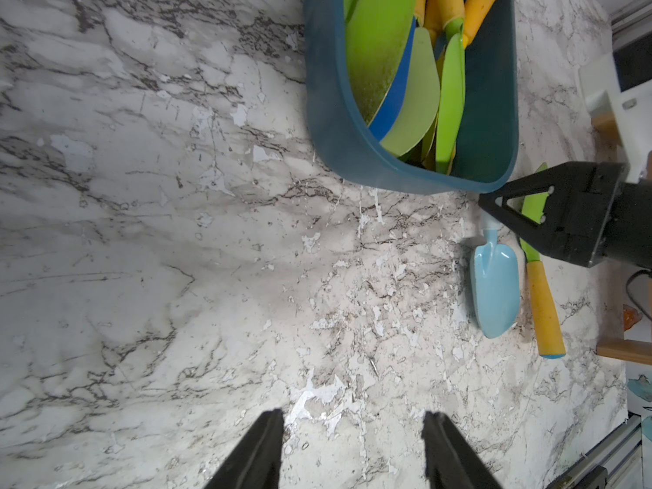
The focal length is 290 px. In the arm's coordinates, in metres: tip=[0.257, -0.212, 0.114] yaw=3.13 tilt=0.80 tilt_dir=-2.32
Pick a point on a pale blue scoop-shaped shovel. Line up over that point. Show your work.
Pale blue scoop-shaped shovel: at (495, 275)
Where the gripper would land: (255, 362)
Gap right in the image: about 0.235 m
Gap up in the image: about 0.054 m
Image right, in the arm's axes = (cos(yaw), sin(yaw)) = (cos(3.13), sin(3.13)) = (-1.000, 0.012)
Image up, in the arm's axes = (-sin(yaw), cos(yaw)) = (-0.012, -1.000)
Move = gap right * image right + gap up * image up = 0.235 * (-1.000, 0.012) + 0.054 * (-0.012, -1.000) = (-0.236, -0.051) m
Goal = tip + move = (0.257, -0.212) + (-0.236, -0.051) = (0.021, -0.263) m
Length of the move = sqrt((-0.236)^2 + (-0.051)^2) = 0.241 m
Lined up already (within 0.02 m)? 0.241 >= 0.02, so no
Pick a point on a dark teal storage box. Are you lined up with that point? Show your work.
Dark teal storage box: at (349, 149)
Where the gripper would land: (255, 362)
Gap right in the image: about 0.035 m
Gap up in the image: about 0.115 m
Image right, in the arm's axes = (cos(yaw), sin(yaw)) = (cos(3.13), sin(3.13)) = (-1.000, 0.012)
Image up, in the arm's axes = (-sin(yaw), cos(yaw)) = (-0.012, -1.000)
Move = gap right * image right + gap up * image up = 0.035 * (-1.000, 0.012) + 0.115 * (-0.012, -1.000) = (-0.036, -0.115) m
Goal = tip + move = (0.257, -0.212) + (-0.036, -0.115) = (0.221, -0.327) m
Length of the move = sqrt((-0.036)^2 + (-0.115)^2) = 0.121 m
Lined up (within 0.02 m)? 0.121 >= 0.02, so no
